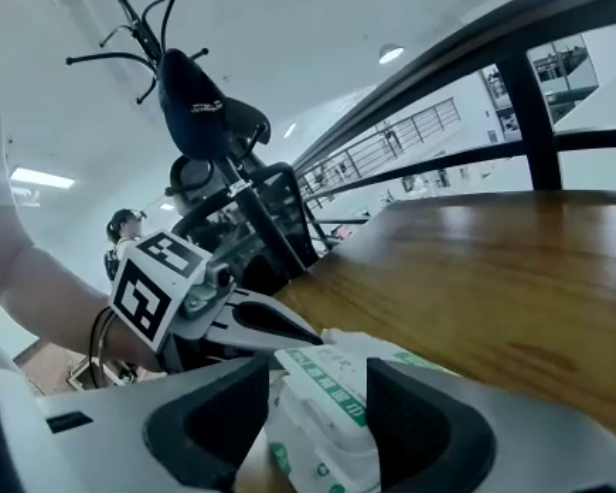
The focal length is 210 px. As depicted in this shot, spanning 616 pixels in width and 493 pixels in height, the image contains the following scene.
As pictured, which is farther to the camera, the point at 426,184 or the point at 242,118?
the point at 426,184

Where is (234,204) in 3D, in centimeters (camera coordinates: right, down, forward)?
(-23.0, -13.1, 65.1)

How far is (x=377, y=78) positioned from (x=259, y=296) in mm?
6031

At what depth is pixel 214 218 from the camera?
2.064ft

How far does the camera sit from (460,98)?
459.1 centimetres

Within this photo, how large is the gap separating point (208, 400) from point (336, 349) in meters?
0.133

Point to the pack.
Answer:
(324, 454)

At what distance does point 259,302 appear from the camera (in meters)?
0.224

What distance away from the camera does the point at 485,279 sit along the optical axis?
0.630ft

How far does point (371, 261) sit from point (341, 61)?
5.170 meters

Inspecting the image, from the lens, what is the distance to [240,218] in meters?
0.673

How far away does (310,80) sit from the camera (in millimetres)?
3714

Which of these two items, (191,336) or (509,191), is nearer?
(191,336)

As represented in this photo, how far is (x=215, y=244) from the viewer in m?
0.646

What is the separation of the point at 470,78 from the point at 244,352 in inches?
296.13

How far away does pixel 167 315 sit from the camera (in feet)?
0.458

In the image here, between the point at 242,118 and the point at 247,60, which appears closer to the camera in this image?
the point at 242,118

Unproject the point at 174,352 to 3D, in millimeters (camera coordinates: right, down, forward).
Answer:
(-108, 84, 147)
